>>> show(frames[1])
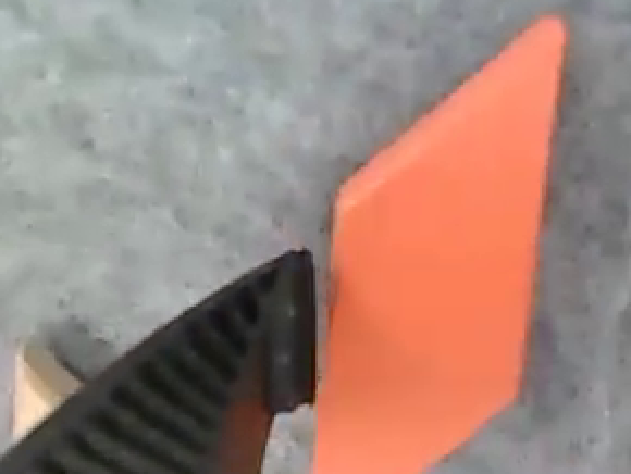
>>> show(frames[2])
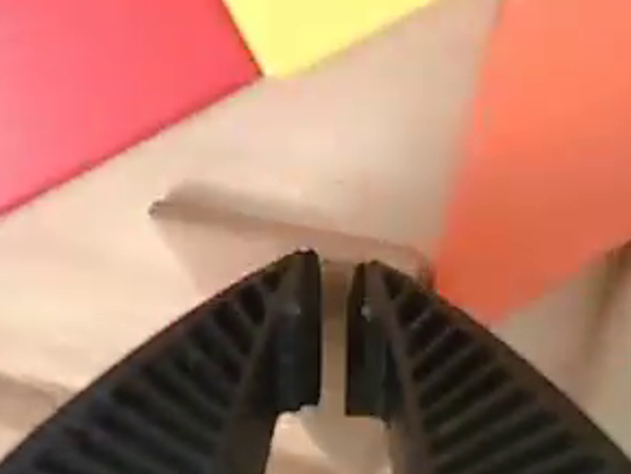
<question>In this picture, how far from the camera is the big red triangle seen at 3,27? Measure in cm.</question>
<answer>about 11.6 cm</answer>
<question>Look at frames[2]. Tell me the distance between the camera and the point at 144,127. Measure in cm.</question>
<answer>about 11.8 cm</answer>
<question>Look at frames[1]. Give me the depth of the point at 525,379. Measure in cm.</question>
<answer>about 13.3 cm</answer>
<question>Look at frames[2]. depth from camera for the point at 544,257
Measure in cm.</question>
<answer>about 12.2 cm</answer>
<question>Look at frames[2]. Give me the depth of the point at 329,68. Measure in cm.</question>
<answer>about 12.1 cm</answer>
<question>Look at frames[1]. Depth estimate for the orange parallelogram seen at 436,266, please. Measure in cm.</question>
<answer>about 11.7 cm</answer>
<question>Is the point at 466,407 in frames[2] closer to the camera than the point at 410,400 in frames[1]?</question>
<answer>yep</answer>
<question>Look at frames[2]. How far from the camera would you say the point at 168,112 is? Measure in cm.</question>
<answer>about 11.7 cm</answer>
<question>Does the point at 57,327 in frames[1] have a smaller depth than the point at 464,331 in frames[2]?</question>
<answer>nope</answer>
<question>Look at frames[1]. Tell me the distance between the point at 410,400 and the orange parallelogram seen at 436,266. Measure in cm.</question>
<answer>about 1.8 cm</answer>
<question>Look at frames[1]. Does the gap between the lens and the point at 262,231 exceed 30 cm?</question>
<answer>nope</answer>
